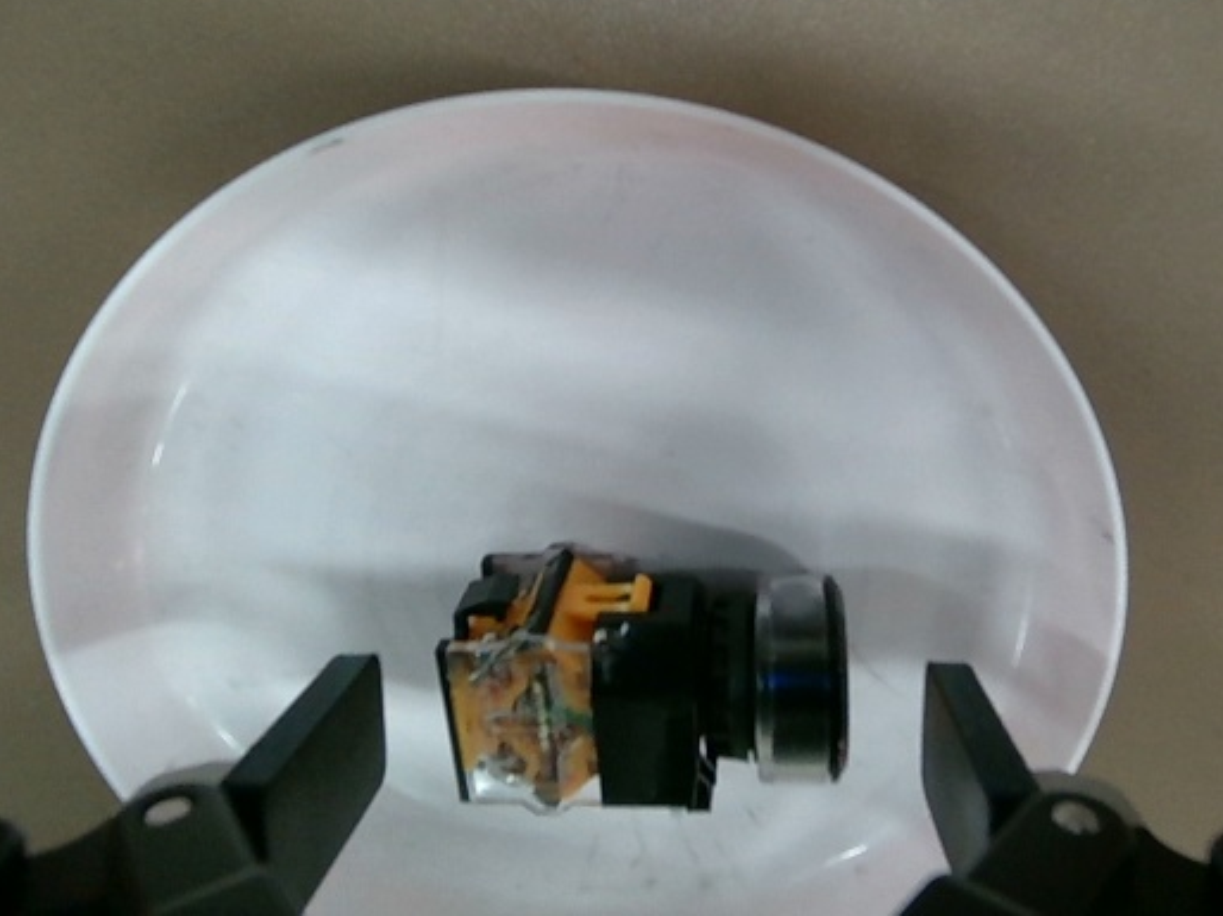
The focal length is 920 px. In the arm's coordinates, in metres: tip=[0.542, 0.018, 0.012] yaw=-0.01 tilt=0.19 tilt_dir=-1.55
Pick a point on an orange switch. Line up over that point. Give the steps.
Orange switch: at (631, 676)
Where the gripper would land: (661, 683)
Offset right in the picture ≈ -0.003 m
Offset up in the picture ≈ 0.013 m
Picture right, in the arm's axes = (cos(yaw), sin(yaw)) = (cos(-0.01), sin(-0.01)) = (1.000, -0.010)
Picture up, in the arm's axes = (-sin(yaw), cos(yaw)) = (0.010, 1.000)
Move = offset right · picture right + offset up · picture up = -0.003 · (1.000, -0.010) + 0.013 · (0.010, 1.000) = (-0.003, 0.013) m
Target = tip + move = (0.542, 0.018) + (-0.003, 0.013) = (0.539, 0.031) m
Length of the move = √((-0.003)² + 0.013²) = 0.013 m
Lined up before moving (within 0.02 m)? 0.013 < 0.02, so yes
